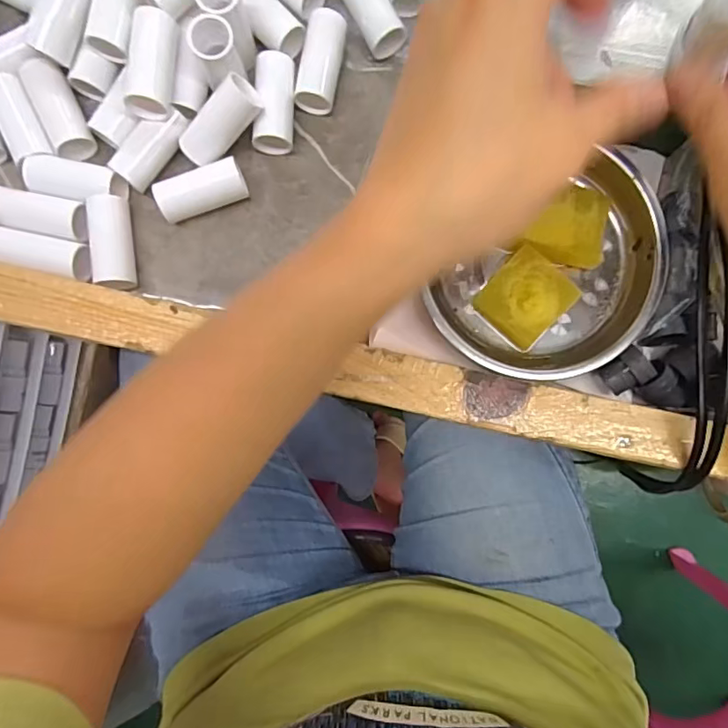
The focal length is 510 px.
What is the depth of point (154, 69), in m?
0.247
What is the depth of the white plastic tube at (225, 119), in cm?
26.6
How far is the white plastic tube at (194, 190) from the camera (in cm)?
27.6
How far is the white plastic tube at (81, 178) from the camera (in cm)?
27.6
